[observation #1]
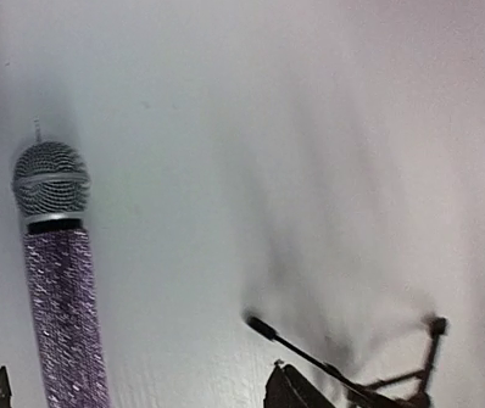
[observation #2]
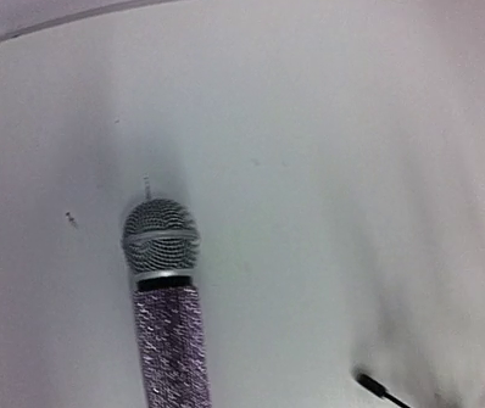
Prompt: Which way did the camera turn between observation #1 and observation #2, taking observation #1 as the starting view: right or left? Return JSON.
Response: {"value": "left"}

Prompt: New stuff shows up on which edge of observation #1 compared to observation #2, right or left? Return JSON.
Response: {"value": "right"}

